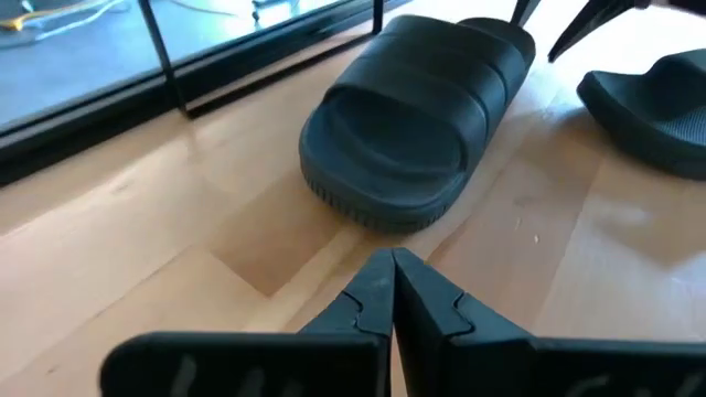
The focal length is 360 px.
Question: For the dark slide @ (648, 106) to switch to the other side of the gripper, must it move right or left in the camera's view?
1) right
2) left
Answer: 2

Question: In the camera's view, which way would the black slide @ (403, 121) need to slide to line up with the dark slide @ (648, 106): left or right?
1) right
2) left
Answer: 1

